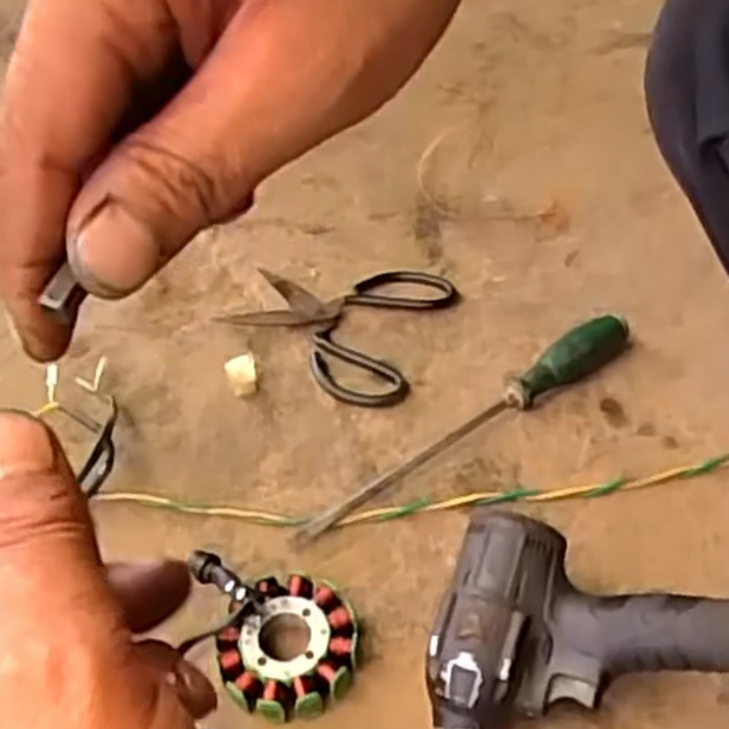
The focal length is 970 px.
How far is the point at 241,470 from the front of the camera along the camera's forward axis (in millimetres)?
714

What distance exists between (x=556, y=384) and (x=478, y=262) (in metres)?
0.17

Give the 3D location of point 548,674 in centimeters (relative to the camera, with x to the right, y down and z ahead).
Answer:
(10.0, 16.8, 53.6)

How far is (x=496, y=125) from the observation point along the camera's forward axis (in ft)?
3.35

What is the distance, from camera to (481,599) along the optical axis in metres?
0.54

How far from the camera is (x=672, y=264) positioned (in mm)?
838

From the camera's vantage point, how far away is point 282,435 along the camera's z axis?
0.73 m

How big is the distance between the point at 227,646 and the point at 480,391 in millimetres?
281

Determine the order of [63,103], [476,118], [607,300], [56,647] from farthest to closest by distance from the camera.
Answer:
[476,118], [607,300], [63,103], [56,647]

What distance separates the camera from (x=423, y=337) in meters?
0.80

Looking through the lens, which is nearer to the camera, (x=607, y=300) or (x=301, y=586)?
(x=301, y=586)

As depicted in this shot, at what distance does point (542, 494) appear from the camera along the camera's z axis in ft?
2.20

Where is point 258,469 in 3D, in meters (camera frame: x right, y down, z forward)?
(-0.078, 0.077, 0.715)

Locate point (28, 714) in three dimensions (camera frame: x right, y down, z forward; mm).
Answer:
(-51, 53, 147)

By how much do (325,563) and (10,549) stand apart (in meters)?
0.48

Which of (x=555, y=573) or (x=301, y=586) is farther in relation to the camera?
(x=301, y=586)

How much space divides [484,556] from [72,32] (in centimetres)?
42.8

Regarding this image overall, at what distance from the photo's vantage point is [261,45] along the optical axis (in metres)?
0.19

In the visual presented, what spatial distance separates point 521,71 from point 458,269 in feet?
1.14

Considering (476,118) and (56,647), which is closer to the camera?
(56,647)

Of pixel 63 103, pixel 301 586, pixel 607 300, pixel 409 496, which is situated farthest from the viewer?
pixel 607 300

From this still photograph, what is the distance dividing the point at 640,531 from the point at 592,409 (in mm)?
114

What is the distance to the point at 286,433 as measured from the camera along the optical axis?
0.73m
